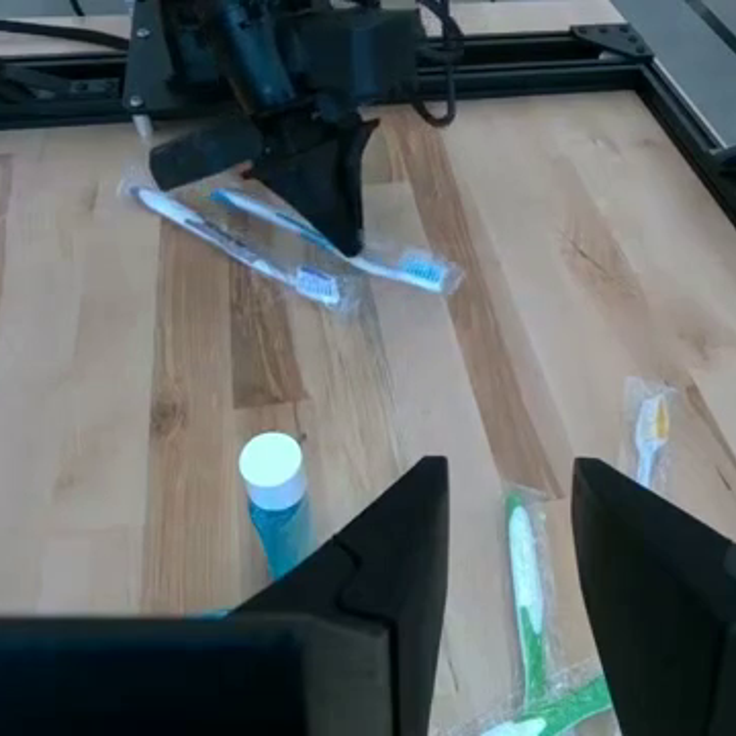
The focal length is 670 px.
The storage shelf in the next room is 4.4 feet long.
> How far to the side of the end effector does the green toothbrush seen at [520, 593] lie (millimeters)?
right 22 millimetres
> Measured only along the gripper's pointing direction, how far away from the fingertips is the green toothbrush seen at [520, 593] (millimeters)?
150 millimetres
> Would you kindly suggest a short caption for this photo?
Robot grippers above a wooden tabletop
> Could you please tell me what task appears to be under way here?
Robot arms appear to be picking up or sorting wrapped toothbrushes on a wooden table.
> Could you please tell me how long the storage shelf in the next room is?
4.4 feet
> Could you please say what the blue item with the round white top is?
It is a small bottle of blue liquid with a white cap.
> how much up/down does the arm need to go, in the gripper's frame, to face the green toothbrush seen at [520, 593] straight on
Give it in millimeters.
down 145 millimetres
